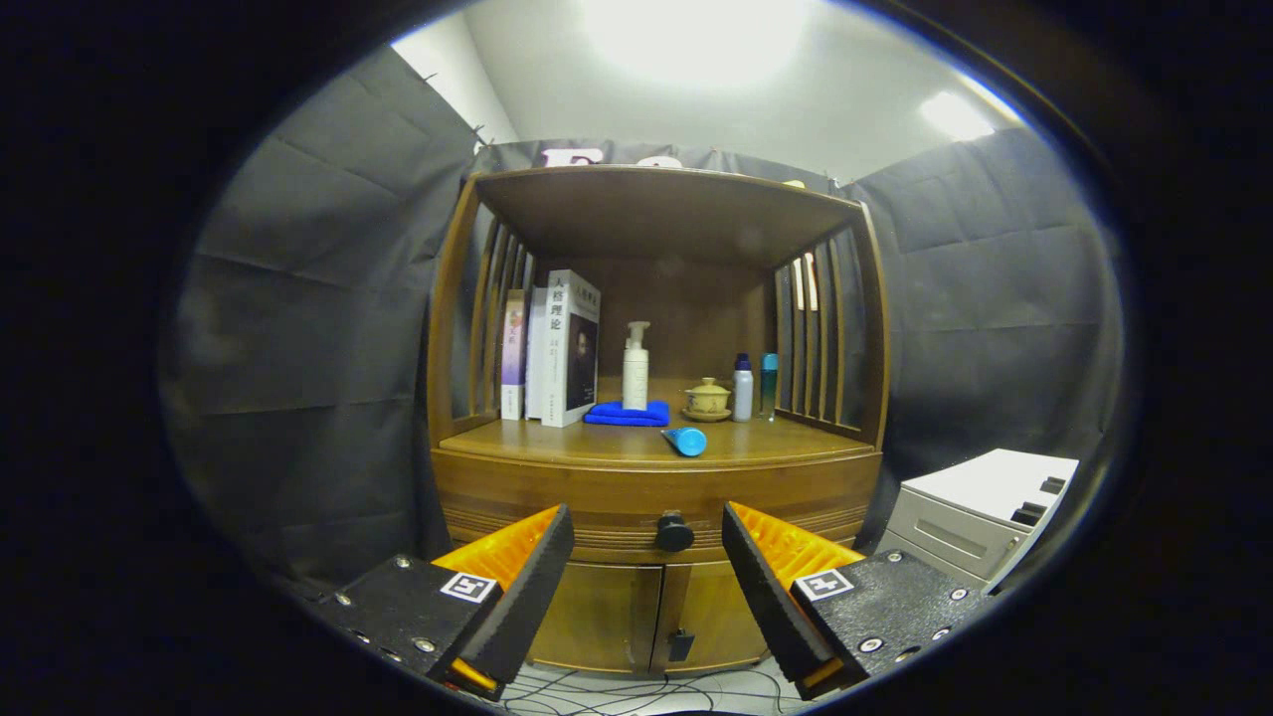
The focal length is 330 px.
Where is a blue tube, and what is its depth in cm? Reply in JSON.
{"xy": [687, 439], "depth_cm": 35.6}
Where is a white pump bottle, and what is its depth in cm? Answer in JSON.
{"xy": [634, 354], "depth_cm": 58.8}
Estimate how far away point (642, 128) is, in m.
1.068
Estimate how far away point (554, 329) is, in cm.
49.4
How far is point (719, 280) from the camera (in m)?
0.701
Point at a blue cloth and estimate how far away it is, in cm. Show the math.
Pixel: (608, 414)
Endpoints: (587, 413), (669, 413)
Size in pixels = 669 − 587 = 82 px
Physical size ≈ 13.8 cm
Depth = focal length × physical size ÷ size in pixels = 330 × 13.8 ÷ 82 = 55.5 cm
